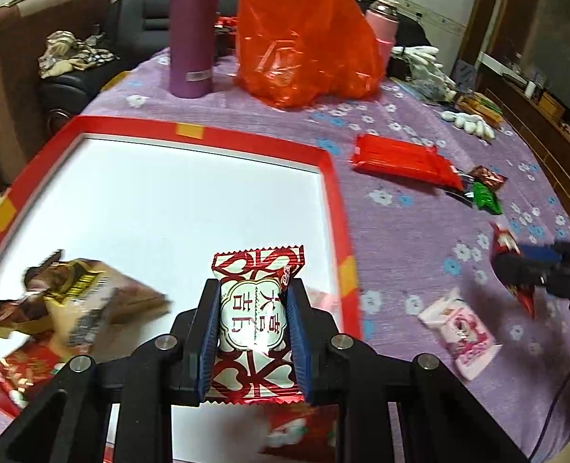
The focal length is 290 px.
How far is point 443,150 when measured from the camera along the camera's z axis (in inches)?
15.42

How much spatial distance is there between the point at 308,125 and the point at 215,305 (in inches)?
10.75

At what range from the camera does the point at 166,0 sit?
1067 mm

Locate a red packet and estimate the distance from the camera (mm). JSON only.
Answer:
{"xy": [28, 369], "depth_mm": 89}

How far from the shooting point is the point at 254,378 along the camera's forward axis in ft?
0.31

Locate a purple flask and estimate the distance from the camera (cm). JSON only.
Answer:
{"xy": [192, 17], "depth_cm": 26.1}

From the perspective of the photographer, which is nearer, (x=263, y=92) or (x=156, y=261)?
(x=156, y=261)

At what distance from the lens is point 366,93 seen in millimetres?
418

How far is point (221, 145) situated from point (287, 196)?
8.0 cm

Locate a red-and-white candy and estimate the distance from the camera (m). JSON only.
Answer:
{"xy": [252, 322], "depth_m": 0.106}

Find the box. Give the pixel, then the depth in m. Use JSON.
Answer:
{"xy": [331, 186], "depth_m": 0.244}

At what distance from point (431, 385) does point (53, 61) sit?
1.41 metres

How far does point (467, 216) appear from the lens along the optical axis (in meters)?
0.30

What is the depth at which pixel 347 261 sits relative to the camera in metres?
0.19

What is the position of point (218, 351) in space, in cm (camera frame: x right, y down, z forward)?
(-2.4, 4.5, 9.9)

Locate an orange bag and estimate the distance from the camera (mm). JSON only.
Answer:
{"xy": [300, 31], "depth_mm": 317}

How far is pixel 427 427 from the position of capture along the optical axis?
0.05 metres

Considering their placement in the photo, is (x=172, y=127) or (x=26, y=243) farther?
(x=172, y=127)

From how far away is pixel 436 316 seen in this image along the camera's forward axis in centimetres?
19.1

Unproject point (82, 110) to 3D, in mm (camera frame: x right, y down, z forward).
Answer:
(-827, -493, 901)

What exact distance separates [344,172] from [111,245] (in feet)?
0.76

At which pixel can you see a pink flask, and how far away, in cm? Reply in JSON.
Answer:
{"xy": [382, 22], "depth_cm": 42.6}

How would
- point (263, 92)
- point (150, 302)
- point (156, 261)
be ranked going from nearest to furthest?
point (150, 302)
point (156, 261)
point (263, 92)
